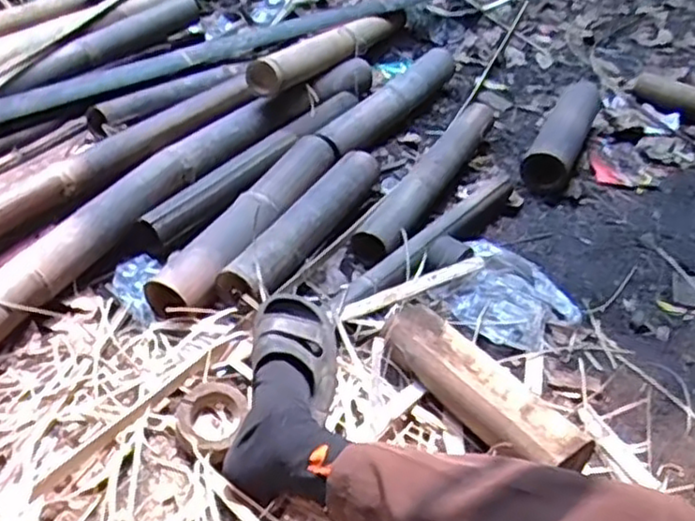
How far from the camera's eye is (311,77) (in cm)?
142.2

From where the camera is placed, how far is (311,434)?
0.757 metres

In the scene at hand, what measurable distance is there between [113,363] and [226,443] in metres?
0.202

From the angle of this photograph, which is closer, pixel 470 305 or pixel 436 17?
pixel 470 305

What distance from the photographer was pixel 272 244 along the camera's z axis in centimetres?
104.3

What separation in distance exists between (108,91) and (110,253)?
41.1 centimetres

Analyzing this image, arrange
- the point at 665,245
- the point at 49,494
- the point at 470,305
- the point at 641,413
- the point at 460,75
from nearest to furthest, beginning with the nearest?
the point at 49,494, the point at 641,413, the point at 470,305, the point at 665,245, the point at 460,75

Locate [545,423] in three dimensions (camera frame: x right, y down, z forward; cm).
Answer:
(22.6, 18.6, 81.0)

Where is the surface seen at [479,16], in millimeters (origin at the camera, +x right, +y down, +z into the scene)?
(364, -676, 1964)

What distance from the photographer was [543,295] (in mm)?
1103

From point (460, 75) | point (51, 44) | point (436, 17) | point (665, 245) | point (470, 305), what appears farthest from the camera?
point (436, 17)

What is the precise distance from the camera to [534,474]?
1.907 ft

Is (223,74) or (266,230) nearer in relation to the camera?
(266,230)

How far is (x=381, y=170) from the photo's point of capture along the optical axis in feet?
4.418

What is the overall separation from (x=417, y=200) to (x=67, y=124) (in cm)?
63.0

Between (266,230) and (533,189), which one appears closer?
(266,230)

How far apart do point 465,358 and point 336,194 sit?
0.397m

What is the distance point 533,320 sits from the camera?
41.38 inches

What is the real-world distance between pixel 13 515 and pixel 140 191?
0.550 meters

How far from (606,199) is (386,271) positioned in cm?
52.8

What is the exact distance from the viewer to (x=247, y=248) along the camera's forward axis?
39.44 inches

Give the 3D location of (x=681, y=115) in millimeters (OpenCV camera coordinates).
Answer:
(740, -321, 1572)

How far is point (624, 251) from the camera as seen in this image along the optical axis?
1204 millimetres
